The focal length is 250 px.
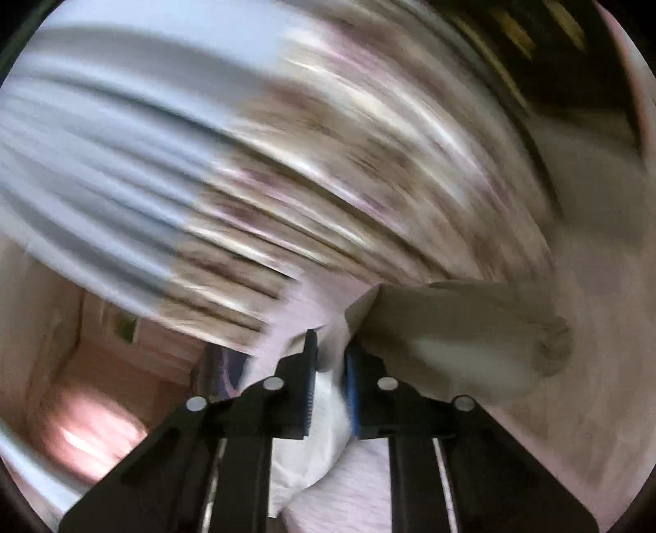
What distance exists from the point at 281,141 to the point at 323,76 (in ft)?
0.503

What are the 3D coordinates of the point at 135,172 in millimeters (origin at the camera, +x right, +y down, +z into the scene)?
(-377, -189, 358)

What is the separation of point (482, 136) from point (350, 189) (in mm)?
316

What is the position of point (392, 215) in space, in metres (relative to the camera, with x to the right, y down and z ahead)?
(0.125, -0.107, 0.479)

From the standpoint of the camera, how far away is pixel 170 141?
0.367 meters

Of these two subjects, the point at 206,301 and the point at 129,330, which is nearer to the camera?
the point at 206,301

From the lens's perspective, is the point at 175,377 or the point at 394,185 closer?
the point at 394,185

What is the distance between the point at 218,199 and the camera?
431 mm

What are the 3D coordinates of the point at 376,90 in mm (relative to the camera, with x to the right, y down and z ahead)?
(83, -315, 359)

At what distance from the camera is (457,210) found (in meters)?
0.519

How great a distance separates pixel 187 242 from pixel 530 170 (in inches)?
35.81

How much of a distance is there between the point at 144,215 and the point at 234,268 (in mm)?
226

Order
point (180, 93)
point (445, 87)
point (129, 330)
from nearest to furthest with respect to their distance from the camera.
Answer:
point (180, 93) < point (445, 87) < point (129, 330)

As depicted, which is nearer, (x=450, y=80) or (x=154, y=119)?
(x=154, y=119)

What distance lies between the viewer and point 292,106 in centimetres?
40.1

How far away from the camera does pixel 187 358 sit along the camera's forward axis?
314.4cm

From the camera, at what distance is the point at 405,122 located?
1.343 feet

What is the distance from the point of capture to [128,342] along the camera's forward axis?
2734 mm

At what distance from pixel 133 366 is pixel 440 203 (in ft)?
14.247

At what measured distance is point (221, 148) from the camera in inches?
15.54

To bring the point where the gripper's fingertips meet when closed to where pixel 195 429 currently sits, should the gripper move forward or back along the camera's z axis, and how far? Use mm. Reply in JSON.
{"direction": "back", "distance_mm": 75}

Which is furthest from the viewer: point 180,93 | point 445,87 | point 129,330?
point 129,330

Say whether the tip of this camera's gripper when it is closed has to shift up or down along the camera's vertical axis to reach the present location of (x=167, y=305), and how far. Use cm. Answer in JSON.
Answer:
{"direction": "down", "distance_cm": 3.7}

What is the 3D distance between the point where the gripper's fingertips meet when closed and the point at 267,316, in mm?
424

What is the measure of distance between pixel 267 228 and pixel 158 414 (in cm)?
357.3

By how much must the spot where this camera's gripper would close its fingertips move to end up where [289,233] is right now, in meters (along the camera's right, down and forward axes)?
(-0.080, -0.107, 0.362)

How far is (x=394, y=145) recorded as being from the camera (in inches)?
18.43
